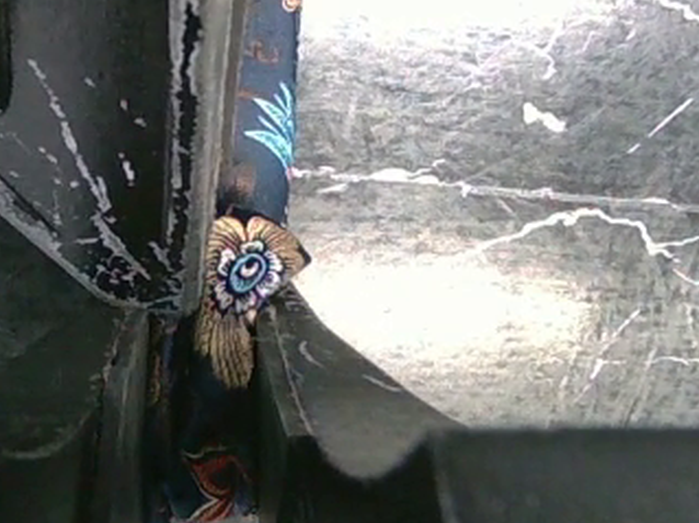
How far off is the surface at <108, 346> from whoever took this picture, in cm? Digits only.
9.7
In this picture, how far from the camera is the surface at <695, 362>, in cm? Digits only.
18.1
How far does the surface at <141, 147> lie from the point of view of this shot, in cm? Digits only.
9.5
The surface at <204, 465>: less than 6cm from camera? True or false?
false
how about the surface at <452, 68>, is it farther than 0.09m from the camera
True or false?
true
